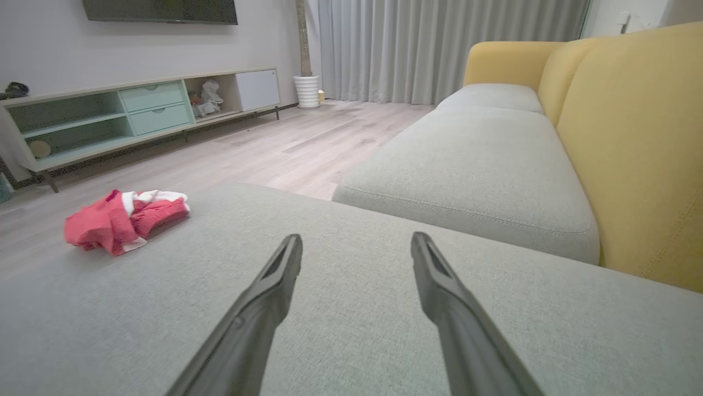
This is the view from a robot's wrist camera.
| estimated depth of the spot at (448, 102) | 161.9 cm. |
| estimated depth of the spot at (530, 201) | 52.6 cm. |
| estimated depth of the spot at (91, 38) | 170.4 cm. |
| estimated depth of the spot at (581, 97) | 91.9 cm. |
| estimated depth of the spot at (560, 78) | 131.7 cm. |
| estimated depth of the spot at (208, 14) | 228.3 cm. |
